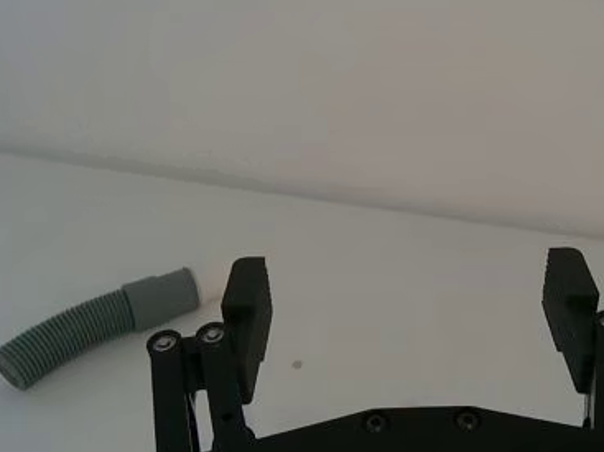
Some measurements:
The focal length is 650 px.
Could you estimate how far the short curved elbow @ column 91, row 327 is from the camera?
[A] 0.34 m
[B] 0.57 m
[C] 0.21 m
[A] 0.34 m
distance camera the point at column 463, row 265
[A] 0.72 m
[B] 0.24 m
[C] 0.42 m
[C] 0.42 m
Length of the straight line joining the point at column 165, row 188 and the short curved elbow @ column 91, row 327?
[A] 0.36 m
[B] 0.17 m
[B] 0.17 m
